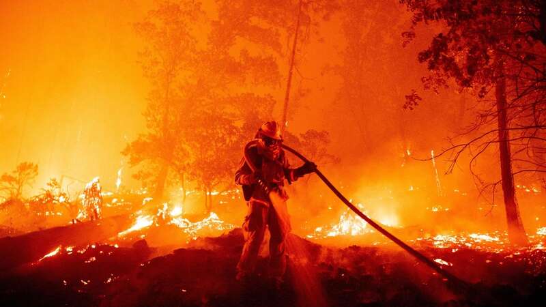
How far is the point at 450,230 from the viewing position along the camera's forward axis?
47.6 ft

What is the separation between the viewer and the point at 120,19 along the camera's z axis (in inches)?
1868

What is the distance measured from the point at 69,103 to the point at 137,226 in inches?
1650

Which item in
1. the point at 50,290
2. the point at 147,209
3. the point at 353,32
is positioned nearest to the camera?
the point at 50,290

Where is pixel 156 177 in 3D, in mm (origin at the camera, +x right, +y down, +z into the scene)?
(-7534, 1569, 20969)

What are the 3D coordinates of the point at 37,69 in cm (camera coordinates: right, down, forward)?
(-3362, -1205, 4631)

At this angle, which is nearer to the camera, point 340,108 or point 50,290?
point 50,290

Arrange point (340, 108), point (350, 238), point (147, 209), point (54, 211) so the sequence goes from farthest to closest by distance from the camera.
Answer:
point (340, 108) > point (54, 211) > point (147, 209) > point (350, 238)

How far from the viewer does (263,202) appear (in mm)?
5516

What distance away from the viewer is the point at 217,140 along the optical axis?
17281mm

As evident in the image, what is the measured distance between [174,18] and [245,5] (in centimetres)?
458

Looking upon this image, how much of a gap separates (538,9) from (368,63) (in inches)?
1016

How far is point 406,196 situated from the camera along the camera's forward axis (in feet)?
79.6

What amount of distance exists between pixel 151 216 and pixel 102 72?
4171 cm

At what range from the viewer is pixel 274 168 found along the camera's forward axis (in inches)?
221

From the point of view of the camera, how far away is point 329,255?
24.9ft

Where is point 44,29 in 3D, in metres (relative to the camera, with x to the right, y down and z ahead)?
(-33.63, -18.19, 47.56)

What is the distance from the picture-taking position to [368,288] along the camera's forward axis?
5.17 meters

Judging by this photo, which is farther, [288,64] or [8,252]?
[288,64]

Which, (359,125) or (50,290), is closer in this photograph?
(50,290)

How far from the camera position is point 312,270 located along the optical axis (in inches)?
230

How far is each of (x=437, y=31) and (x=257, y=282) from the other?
29499mm

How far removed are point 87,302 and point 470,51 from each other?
816 centimetres
